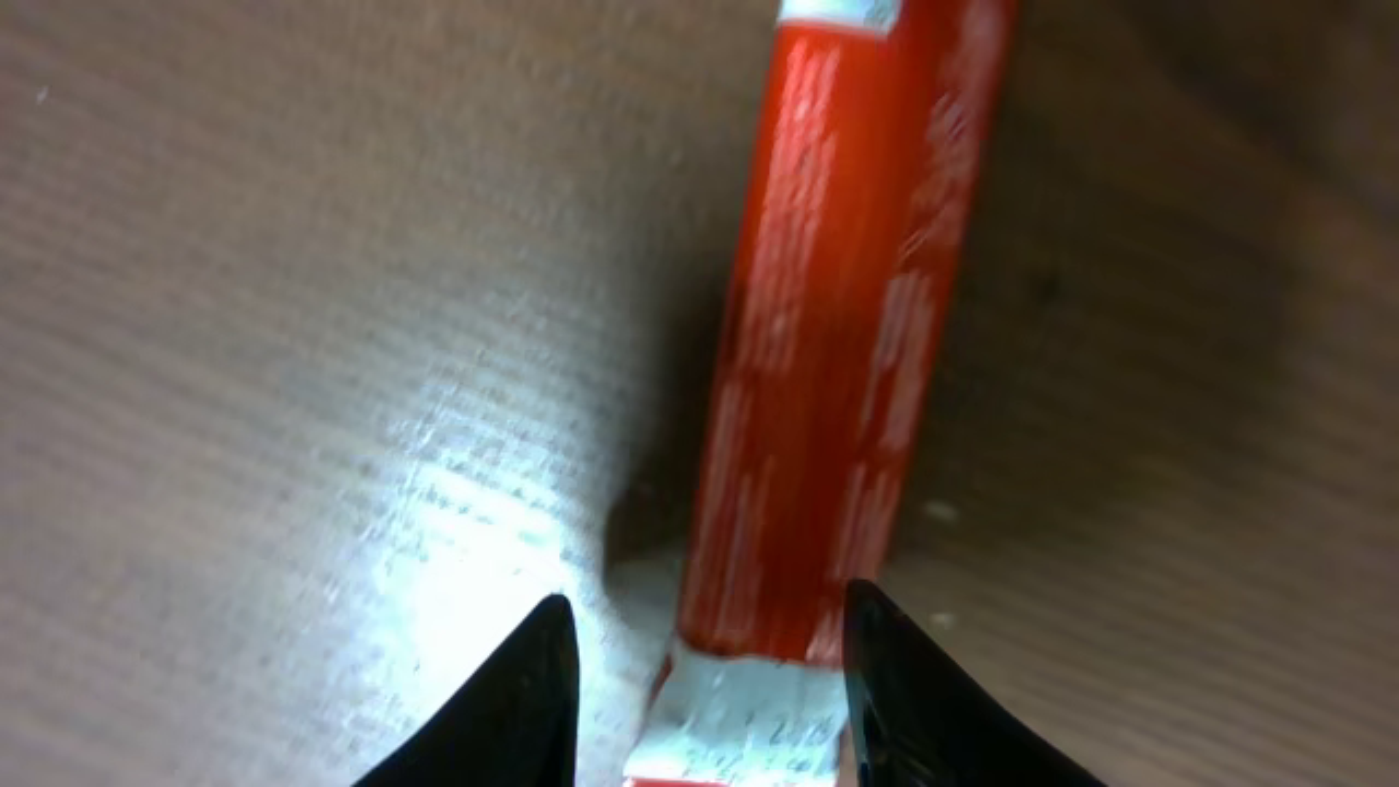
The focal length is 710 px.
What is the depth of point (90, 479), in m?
0.108
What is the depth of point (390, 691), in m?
0.114
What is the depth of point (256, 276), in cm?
10.2
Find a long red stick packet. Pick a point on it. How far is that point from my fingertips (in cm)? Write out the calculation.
Where the fingertips would meet: at (691, 650), depth: about 9.5 cm
Long red stick packet: at (886, 64), depth: about 8.4 cm
Ahead = object depth - fingertip depth = 8.4 - 9.5 = -1.1 cm
Right of the fingertips: about 2.3 cm
Down from the fingertips: about -7.4 cm
Total distance = sqrt(ahead^2 + right^2 + down^2) = sqrt((-1.1)^2 + 2.3^2 + (-7.4)^2) = 7.8 cm
